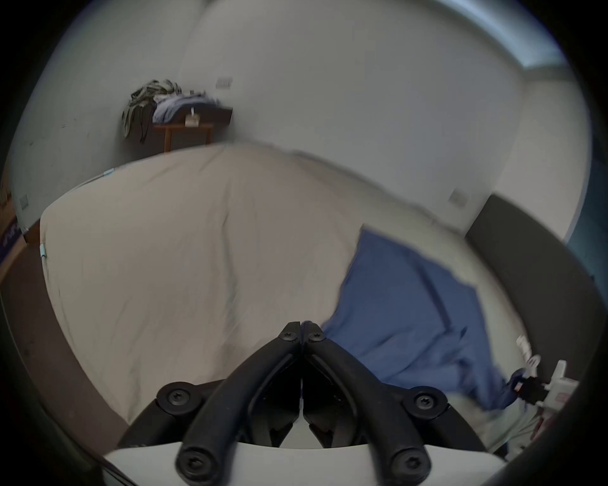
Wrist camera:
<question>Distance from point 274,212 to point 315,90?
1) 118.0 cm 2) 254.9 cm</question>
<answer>1) 118.0 cm</answer>
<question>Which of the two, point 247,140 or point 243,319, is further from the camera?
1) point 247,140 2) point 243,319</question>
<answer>1) point 247,140</answer>
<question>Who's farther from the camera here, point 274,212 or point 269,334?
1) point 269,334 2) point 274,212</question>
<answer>2) point 274,212</answer>
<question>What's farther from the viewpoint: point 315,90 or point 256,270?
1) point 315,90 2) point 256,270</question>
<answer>1) point 315,90</answer>
